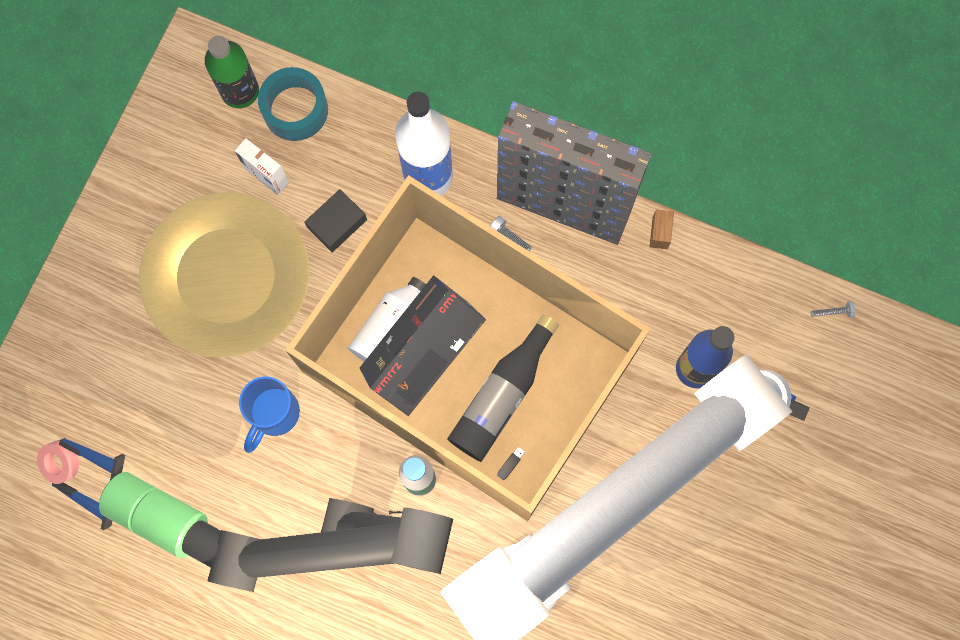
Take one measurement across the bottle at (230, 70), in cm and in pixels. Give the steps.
True size ~ 5.9 cm
Edge pixels: (212, 80), (248, 62)
Size in the image = sqrt((248 - 212)**2 + (80 - 62)**2) = 40 px
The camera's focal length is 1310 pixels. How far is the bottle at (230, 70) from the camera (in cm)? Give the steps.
Distance from the camera = focal length * true size / size in the image = 1310 * 5.9 / 40 = 193.2 cm
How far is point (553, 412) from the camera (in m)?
1.93
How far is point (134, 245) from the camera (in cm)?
199.4
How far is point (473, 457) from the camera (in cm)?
190.0
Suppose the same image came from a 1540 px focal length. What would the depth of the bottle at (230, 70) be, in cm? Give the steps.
Distance from the camera = focal length * true size / size in the image = 1540 * 5.9 / 40 = 227.2 cm
